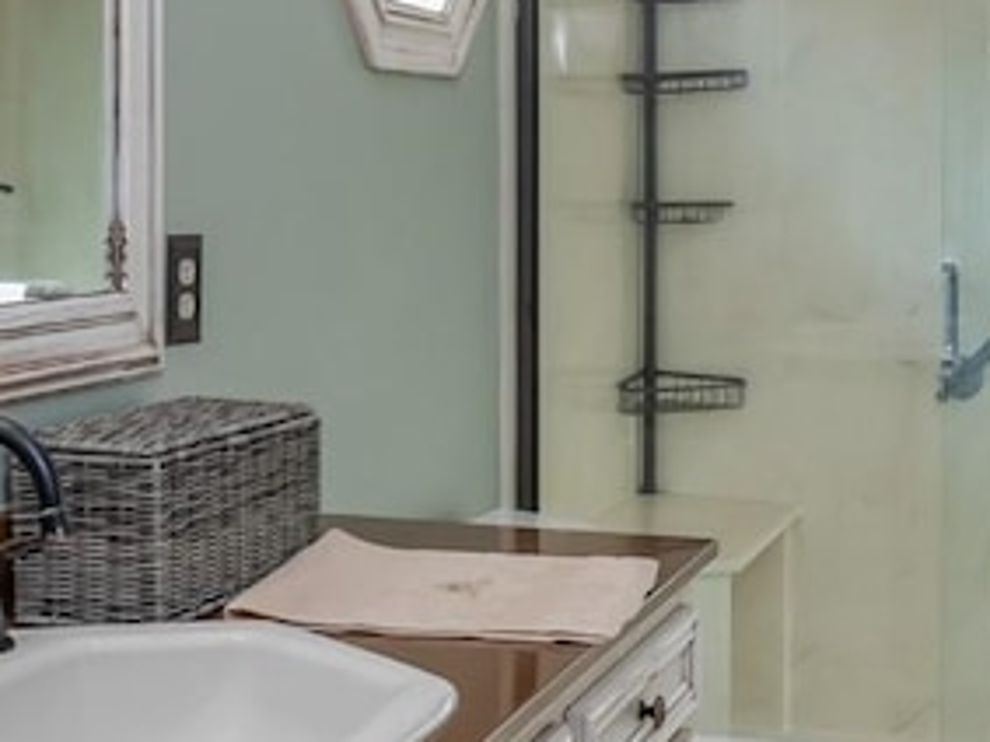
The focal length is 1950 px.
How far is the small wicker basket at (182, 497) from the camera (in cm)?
172.5
